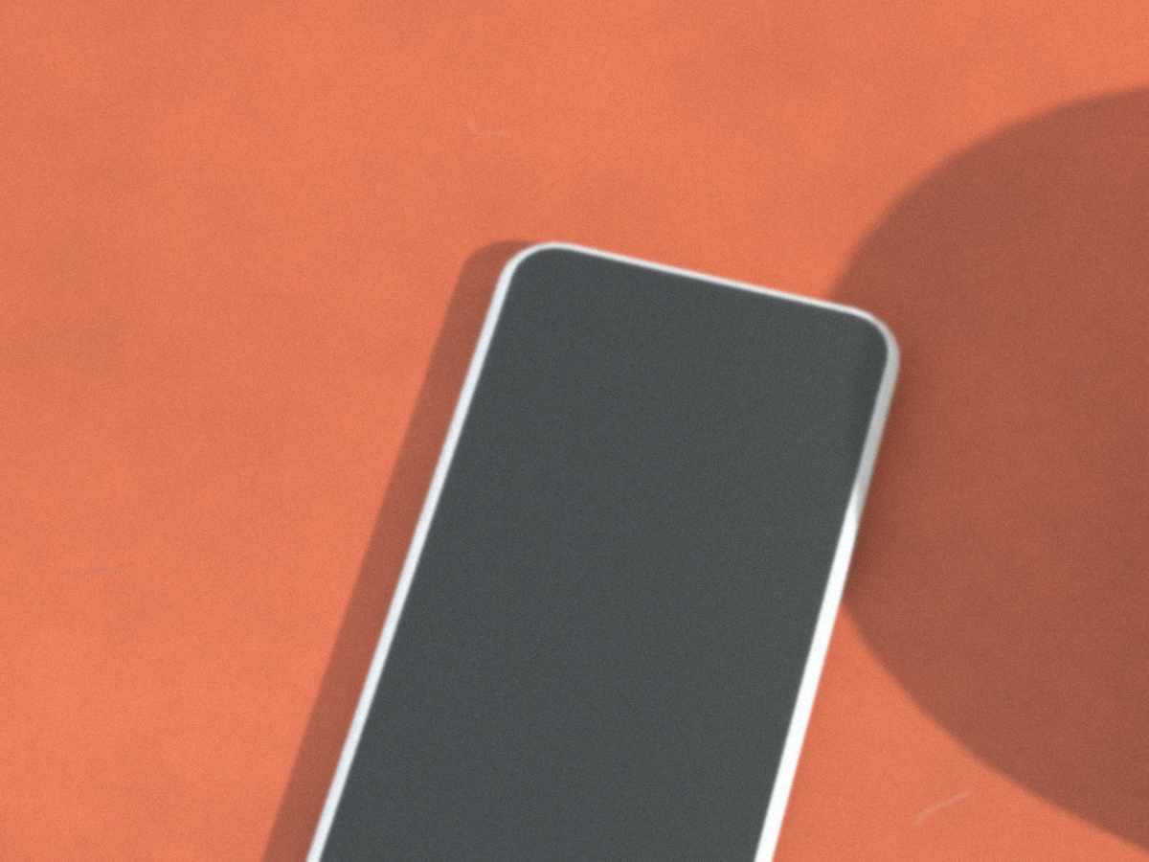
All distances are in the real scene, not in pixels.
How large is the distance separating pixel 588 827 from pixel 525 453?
73 millimetres

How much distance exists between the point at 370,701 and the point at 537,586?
3.6 cm

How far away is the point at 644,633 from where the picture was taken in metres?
0.69

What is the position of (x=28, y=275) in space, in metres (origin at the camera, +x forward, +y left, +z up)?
(0.731, 0.099, 0.028)

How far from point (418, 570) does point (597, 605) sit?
1.23 inches

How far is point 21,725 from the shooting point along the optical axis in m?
0.68

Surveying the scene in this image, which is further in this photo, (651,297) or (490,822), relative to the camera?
(651,297)

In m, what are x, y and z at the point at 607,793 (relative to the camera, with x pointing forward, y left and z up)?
(0.668, -0.005, -0.060)

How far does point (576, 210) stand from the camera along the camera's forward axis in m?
0.74

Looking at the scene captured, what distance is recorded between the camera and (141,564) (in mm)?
699

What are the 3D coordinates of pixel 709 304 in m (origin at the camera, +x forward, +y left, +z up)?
(0.721, -0.024, 0.023)

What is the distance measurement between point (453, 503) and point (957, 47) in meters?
0.14

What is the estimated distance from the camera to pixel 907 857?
0.67 meters

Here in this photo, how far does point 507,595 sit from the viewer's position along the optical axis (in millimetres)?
688

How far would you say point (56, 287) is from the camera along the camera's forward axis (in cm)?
73.0

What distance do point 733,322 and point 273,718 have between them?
11.1 cm

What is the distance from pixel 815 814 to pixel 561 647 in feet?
0.17

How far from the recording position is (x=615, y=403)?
709 millimetres

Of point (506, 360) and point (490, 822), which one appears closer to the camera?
point (490, 822)

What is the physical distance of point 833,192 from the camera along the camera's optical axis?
0.74 metres

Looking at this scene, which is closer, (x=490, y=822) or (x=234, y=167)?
(x=490, y=822)
